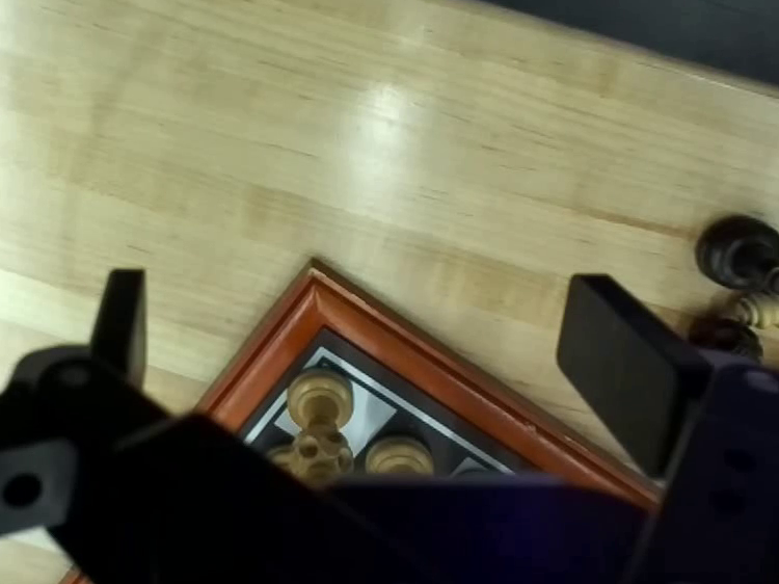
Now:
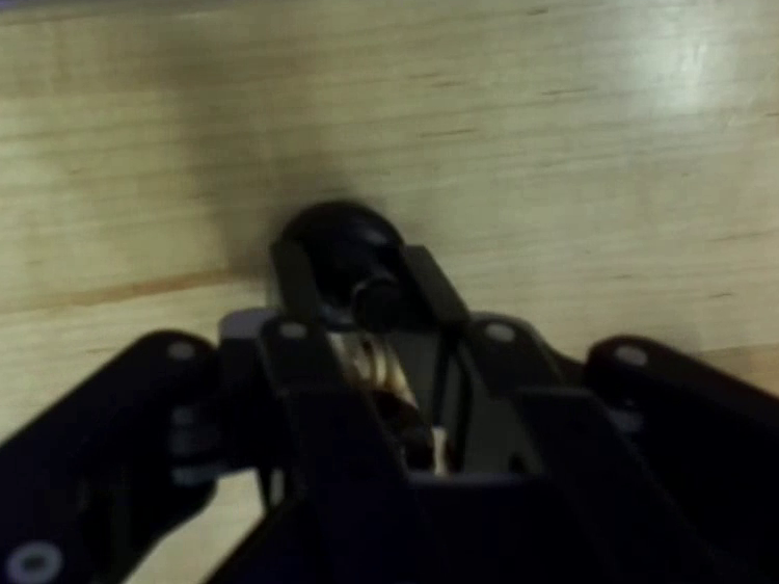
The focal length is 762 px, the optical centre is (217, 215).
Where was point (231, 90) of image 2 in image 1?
[732, 141]
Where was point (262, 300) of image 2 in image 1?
[683, 251]
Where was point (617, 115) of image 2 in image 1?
out of view
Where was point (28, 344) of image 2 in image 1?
[553, 224]
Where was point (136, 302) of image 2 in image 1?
[619, 226]
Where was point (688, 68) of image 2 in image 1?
out of view
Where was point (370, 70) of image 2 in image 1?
out of view
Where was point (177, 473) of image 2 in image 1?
on the gripper
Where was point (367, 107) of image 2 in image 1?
out of view
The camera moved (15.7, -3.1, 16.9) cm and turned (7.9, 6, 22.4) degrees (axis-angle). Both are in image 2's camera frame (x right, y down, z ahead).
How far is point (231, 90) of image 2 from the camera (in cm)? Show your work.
Match in image 1: (732, 141)
Lens distortion: small
Without the rotation = (732, 141) rotated by (-7.9, -6, -22.4) degrees = (575, 84)
Disparity in x = 575 - 231 = 344 px
Pixels from centre = 575 - 217 = 358 px
Depth = (focal length * move right - pixels from centre * move ahead) / disparity = (762 * 15.7 - 358 * 16.9) / 344 = (11963.4 - 6050.2) / 344 = 5913.2 / 344 = 17.2 cm
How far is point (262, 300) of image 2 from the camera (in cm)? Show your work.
Match in image 1: (683, 251)
Lens distortion: small
Without the rotation = (683, 251) rotated by (-7.9, -6, -22.4) degrees = (581, 193)
Disparity in x = 581 - 262 = 319 px
Pixels from centre = 581 - 217 = 364 px
Depth = (focal length * move right - pixels from centre * move ahead) / disparity = (762 * 15.7 - 364 * 16.9) / 319 = (11963.4 - 6151.6) / 319 = 5811.8 / 319 = 18.2 cm
